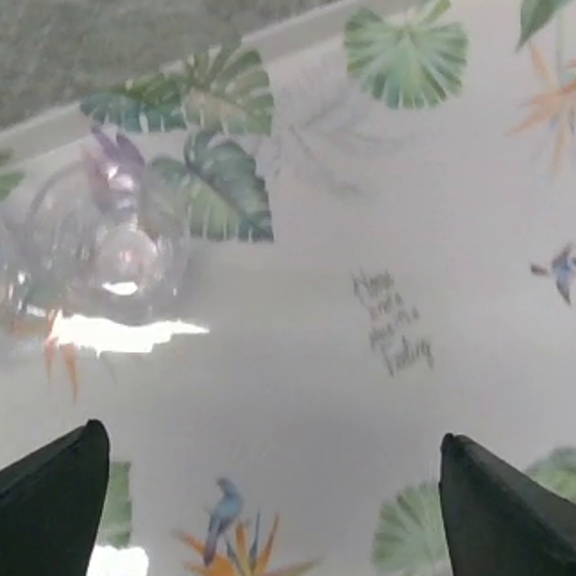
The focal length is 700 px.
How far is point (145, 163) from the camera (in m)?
0.348
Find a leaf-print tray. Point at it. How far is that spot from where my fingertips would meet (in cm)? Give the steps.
Where the fingertips would meet: pixel (272, 447), depth ≈ 14.9 cm
Leaf-print tray: pixel (448, 181), depth ≈ 37.7 cm
Forward = object depth - fingertip depth = 37.7 - 14.9 = 22.8 cm
Right of the fingertips ≈ 8.6 cm
Down from the fingertips ≈ -11.6 cm
Distance = √(forward² + right² + down²) = √(22.8² + 8.6² + (-11.6)²) = 27.0 cm
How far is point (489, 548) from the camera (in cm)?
11.0
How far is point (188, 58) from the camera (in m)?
0.355
